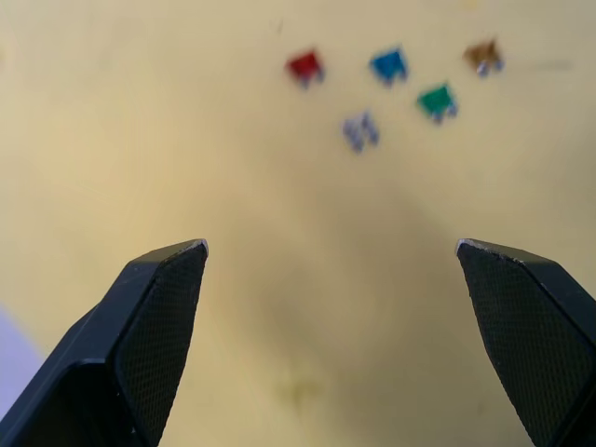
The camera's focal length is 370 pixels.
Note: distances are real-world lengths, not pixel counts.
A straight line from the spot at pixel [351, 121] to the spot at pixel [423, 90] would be 45 mm long.
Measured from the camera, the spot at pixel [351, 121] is 199 mm away.
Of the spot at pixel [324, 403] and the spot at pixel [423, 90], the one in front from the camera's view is the spot at pixel [324, 403].
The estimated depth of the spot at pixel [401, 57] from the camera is 210 mm.
